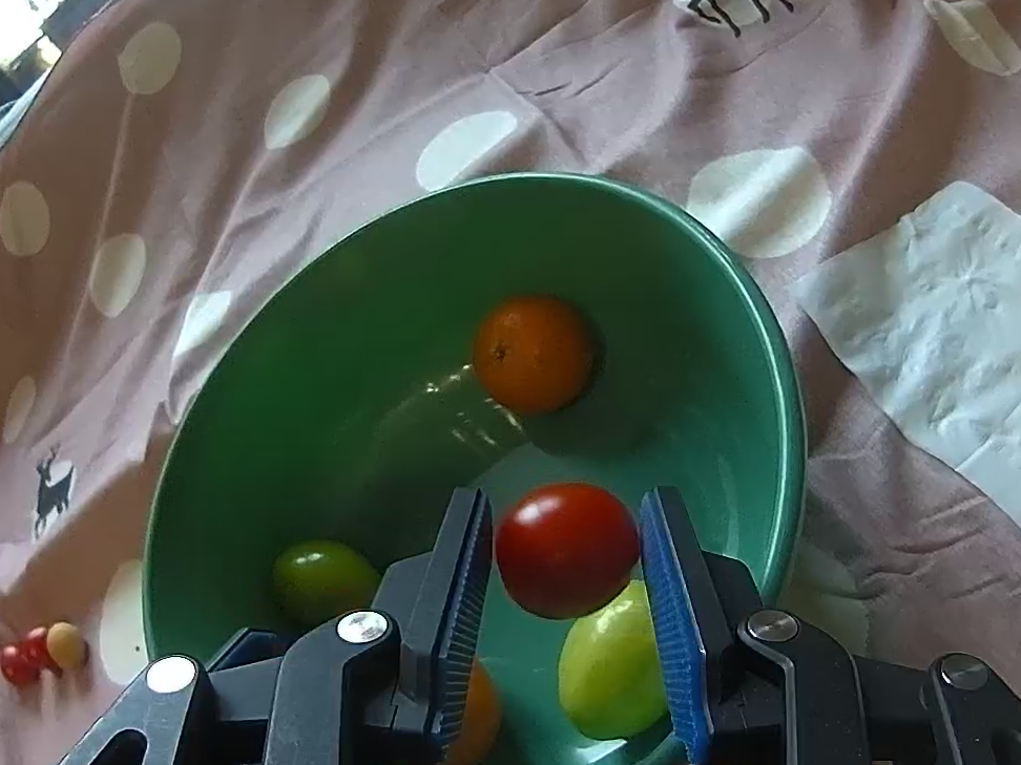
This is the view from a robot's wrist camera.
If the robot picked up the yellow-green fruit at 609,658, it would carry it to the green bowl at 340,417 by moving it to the left in the frame.
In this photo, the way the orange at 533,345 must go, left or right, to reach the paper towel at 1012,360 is right.
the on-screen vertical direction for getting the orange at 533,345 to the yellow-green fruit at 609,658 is down
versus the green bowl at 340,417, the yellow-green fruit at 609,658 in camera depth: closer
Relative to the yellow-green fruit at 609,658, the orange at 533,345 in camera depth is farther.
